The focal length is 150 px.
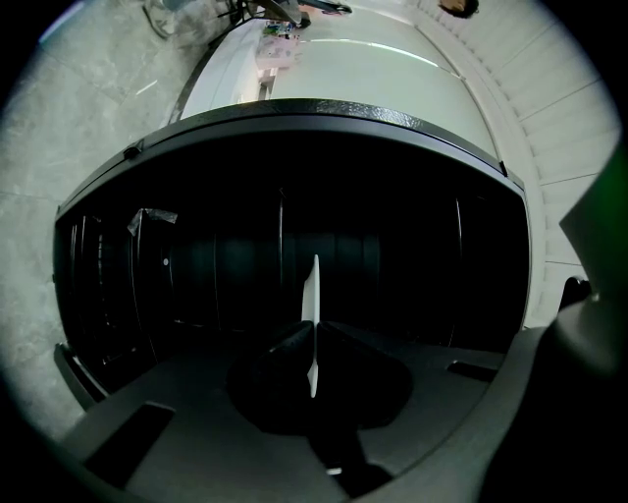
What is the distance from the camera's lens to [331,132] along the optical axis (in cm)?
9.8

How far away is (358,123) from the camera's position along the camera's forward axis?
0.10 m

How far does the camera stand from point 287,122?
0.09 m

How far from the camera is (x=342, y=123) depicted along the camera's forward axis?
0.10m

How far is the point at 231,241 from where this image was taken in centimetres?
36.1

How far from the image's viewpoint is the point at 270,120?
0.303 ft

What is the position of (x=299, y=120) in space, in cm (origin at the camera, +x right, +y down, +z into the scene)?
(-1.2, -10.5, 9.5)

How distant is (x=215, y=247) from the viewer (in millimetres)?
359

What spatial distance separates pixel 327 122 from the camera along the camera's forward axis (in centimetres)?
9.7

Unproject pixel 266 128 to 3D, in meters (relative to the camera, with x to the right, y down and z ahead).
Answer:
(-0.037, -0.097, 0.092)

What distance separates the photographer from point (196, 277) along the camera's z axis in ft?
1.17
